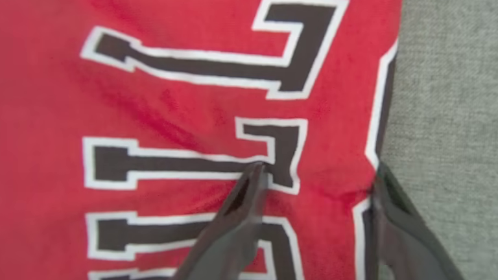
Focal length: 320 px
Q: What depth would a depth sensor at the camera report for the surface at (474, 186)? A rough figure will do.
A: roughly 83 mm
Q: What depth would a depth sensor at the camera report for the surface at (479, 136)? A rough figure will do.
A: roughly 83 mm
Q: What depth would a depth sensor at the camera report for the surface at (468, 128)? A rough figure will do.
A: roughly 84 mm
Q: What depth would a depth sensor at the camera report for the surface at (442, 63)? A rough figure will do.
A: roughly 87 mm
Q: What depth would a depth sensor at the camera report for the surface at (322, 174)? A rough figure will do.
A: roughly 94 mm
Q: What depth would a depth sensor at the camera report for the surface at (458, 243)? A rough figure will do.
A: roughly 82 mm
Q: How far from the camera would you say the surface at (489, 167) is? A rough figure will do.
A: roughly 82 mm
